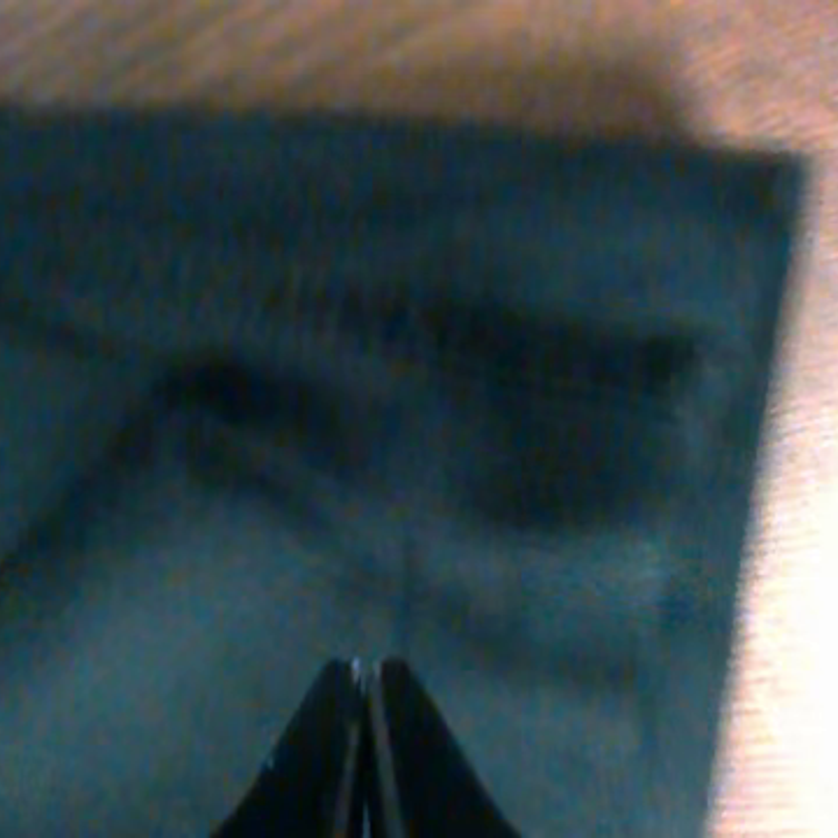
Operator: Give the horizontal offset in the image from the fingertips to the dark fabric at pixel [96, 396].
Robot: Left by 0.053 m.
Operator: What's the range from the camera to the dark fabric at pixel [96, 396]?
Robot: 0.147 m.
